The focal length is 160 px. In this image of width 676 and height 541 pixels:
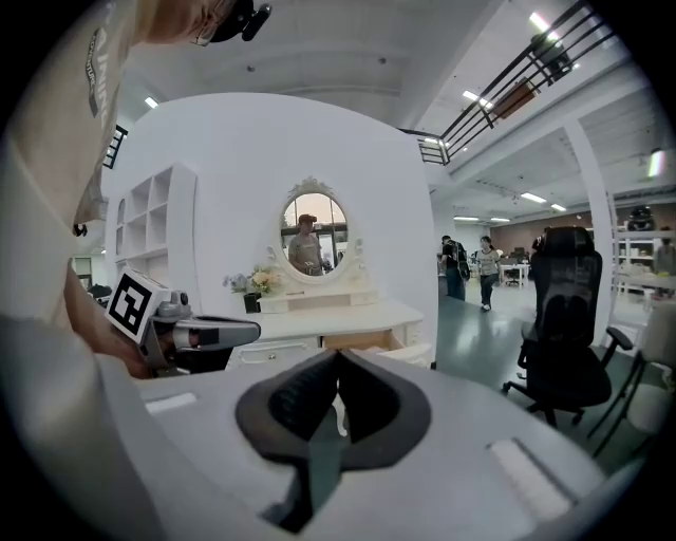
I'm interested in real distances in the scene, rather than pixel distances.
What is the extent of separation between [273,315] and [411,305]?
97.1 centimetres

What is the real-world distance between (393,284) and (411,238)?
0.372 m

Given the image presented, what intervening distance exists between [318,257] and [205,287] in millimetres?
945

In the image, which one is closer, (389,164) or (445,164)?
(389,164)

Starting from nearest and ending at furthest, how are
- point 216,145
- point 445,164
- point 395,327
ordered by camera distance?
point 395,327
point 216,145
point 445,164

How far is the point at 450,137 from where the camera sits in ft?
8.136

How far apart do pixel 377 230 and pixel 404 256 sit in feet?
0.880

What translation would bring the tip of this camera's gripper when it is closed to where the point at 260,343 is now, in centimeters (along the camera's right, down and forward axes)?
(-34.1, 27.3, 51.3)

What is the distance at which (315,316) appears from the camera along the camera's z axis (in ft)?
2.782

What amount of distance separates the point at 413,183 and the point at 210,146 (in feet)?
5.897

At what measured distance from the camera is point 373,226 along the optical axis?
1.085 meters

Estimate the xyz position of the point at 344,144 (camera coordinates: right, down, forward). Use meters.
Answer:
(0.036, -0.965, 1.048)

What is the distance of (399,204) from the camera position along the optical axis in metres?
1.100

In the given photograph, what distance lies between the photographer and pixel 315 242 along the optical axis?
107.8cm

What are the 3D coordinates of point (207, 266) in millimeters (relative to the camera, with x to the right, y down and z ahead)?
(-1030, -19, 1034)

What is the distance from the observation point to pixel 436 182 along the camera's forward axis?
8.859ft

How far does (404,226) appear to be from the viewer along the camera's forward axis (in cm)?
110.8

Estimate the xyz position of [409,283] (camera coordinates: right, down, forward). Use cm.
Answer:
(51.2, 10.7, 112.8)

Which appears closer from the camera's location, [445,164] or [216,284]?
[216,284]

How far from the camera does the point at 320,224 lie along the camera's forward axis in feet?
3.534

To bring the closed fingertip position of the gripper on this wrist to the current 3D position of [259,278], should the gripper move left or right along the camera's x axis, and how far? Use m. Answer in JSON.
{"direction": "left", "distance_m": 0.497}

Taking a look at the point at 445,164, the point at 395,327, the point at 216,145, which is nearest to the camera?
the point at 395,327

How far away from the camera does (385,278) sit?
3.624ft

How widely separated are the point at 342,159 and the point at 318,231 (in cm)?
58.7

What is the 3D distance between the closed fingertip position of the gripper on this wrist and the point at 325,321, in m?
0.694

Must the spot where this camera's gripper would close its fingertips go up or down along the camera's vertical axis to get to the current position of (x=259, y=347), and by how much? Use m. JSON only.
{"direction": "down", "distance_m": 0.289}

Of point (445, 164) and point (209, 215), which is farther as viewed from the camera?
point (445, 164)
